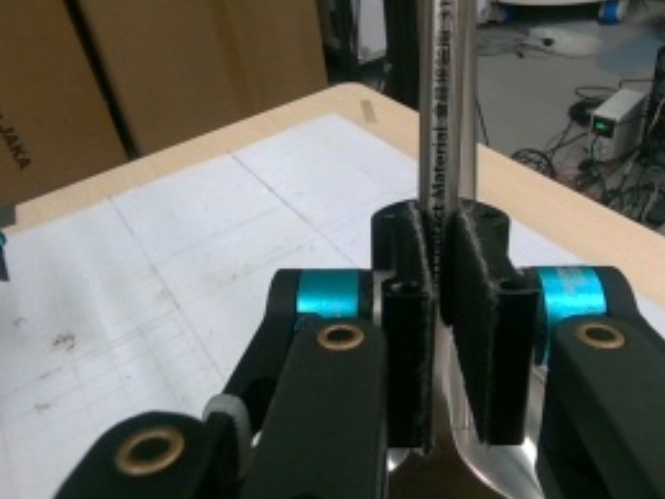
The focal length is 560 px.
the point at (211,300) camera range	0.43 m.
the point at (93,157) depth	1.94 m.
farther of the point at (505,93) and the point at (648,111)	The point at (505,93).
